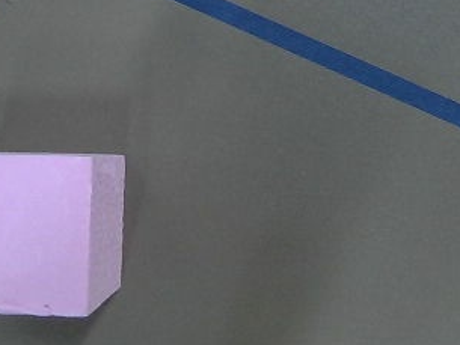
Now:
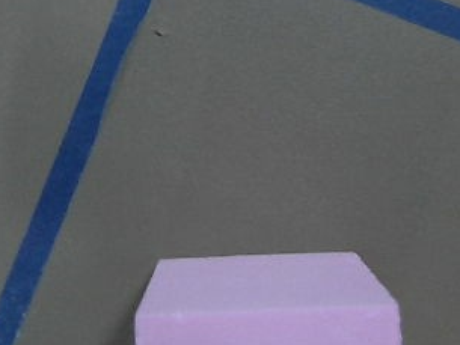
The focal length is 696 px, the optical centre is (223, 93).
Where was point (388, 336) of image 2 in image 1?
[84, 176]
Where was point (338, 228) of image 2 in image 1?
[116, 138]
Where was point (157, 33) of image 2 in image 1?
[6, 1]
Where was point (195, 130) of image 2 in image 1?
[25, 66]
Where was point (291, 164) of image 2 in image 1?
[88, 93]
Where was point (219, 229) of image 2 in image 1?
[36, 134]
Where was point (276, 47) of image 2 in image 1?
[84, 13]
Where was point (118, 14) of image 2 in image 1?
out of view
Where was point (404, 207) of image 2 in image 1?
[162, 127]
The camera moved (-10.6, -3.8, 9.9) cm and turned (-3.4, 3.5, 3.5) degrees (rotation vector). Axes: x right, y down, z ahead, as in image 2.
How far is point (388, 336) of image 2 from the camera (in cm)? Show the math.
In image 1: (84, 176)
Lens distortion: small
With the camera's turn undone = (84, 176) rotated by (3.4, -3.5, -3.5) degrees = (44, 145)
Disparity in x = 44 - 388 = -344 px
Pixels from centre = 44 - 223 = -179 px
Depth = (focal length * move right - pixels from centre * move ahead) / disparity = (696 * (-10.6) - (-179) * 9.9) / (-344) = (-7377.6 - (-1772.1)) / (-344) = -5605.5 / (-344) = 16.3 cm
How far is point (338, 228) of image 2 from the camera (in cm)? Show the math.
In image 1: (116, 138)
Lens distortion: small
With the camera's turn undone = (116, 138) rotated by (3.4, -3.5, -3.5) degrees = (74, 105)
Disparity in x = 74 - 338 = -264 px
Pixels from centre = 74 - 223 = -149 px
Depth = (focal length * move right - pixels from centre * move ahead) / disparity = (696 * (-10.6) - (-149) * 9.9) / (-264) = (-7377.6 - (-1475.1)) / (-264) = -5902.5 / (-264) = 22.4 cm
